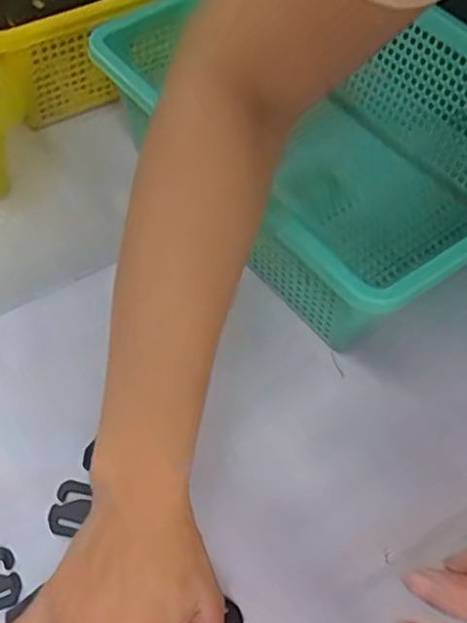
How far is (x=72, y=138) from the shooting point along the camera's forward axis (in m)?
0.572

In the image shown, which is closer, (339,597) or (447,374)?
(339,597)

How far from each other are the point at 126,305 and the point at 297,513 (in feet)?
0.583

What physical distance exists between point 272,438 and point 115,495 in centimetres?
14.3

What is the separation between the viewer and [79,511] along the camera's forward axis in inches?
14.77

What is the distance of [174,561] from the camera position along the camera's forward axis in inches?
11.78

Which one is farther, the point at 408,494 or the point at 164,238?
the point at 408,494

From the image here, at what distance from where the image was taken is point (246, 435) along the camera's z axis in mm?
417

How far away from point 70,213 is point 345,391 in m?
0.259

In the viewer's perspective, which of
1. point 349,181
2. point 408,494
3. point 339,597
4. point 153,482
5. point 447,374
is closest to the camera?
point 153,482

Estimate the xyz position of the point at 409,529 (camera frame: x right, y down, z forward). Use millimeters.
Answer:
(109, 136, 392)

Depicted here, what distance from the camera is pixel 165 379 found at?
31.3 centimetres

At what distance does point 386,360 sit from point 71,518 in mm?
243

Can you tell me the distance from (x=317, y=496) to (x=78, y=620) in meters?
0.176

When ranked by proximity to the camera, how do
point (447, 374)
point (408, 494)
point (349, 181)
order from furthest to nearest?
point (349, 181) → point (447, 374) → point (408, 494)

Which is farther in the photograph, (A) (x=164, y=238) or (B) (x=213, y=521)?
(B) (x=213, y=521)

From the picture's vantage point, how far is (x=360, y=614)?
0.355 meters

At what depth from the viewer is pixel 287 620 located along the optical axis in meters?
0.351

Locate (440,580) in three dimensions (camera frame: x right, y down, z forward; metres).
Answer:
(0.074, 0.097, 0.226)

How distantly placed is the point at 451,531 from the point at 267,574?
0.117m

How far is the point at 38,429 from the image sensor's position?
0.417 m

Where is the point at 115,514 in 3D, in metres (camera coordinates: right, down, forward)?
(-0.058, 0.100, 0.302)

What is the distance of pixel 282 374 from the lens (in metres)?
0.441
